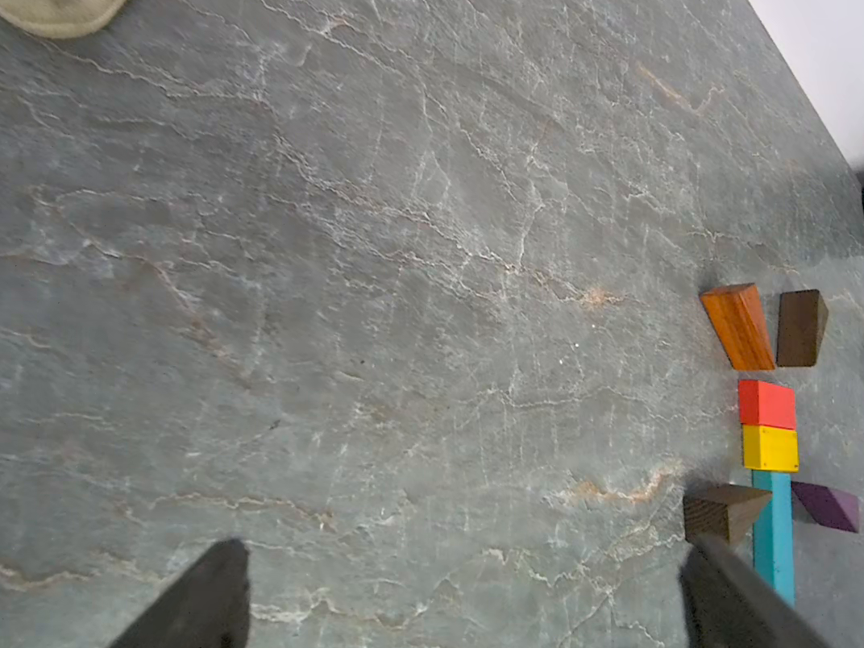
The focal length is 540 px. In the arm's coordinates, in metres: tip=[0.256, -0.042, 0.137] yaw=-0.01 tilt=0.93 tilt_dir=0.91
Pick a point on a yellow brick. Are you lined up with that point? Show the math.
Yellow brick: at (769, 444)
Where the gripper would land, going straight down: (233, 480)
Error right in the picture ≈ 0.368 m
Error up in the picture ≈ -0.007 m (measured parallel to the ground, though from here the point appears above the landing spot)
Picture right, in the arm's axes = (cos(yaw), sin(yaw)) = (cos(-0.01), sin(-0.01)) = (1.000, -0.010)
Picture up, in the arm's axes = (-sin(yaw), cos(yaw)) = (0.010, 1.000)
Move = error right × picture right + error up × picture up = 0.368 × (1.000, -0.010) + (-0.007) × (0.010, 1.000) = (0.368, -0.011) m
Goal = tip + move = (0.256, -0.042) + (0.368, -0.011) = (0.624, -0.053) m
Length of the move = √(0.368² + (-0.011)²) = 0.368 m
Lined up (within 0.02 m)? 0.368 ≥ 0.02, so no
